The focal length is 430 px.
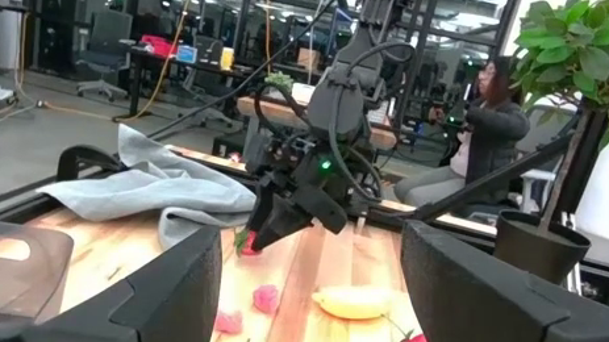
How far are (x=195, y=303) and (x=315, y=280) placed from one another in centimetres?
47.4

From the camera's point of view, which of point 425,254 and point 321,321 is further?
point 321,321

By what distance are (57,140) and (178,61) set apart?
157.7cm

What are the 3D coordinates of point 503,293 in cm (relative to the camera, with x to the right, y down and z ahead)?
(3.1, 1.9, 7.0)

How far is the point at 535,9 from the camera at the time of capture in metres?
0.586

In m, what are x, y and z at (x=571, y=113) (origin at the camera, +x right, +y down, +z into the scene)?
(0.381, -0.082, 0.639)

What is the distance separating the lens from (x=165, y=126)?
4.597m

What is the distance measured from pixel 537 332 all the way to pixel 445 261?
2.5cm

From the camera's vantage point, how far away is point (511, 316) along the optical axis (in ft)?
0.221

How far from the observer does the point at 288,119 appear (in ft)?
6.819

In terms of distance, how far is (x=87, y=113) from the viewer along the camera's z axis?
4563 mm

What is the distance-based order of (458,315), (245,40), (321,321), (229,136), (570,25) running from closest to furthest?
(458,315) < (321,321) < (570,25) < (229,136) < (245,40)

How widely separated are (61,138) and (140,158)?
3360 millimetres

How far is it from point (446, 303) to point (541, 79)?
0.592m

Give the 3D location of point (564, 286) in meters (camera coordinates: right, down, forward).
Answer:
(0.399, 0.177, 0.687)

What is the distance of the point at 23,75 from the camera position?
4836 millimetres

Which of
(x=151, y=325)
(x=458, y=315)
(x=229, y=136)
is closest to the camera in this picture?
(x=151, y=325)

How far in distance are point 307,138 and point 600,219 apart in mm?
4617

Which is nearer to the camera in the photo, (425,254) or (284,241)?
(425,254)

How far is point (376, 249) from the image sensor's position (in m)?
0.687

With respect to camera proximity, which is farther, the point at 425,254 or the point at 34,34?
the point at 34,34

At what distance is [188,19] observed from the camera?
4715mm

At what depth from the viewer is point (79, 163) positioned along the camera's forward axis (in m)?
0.687
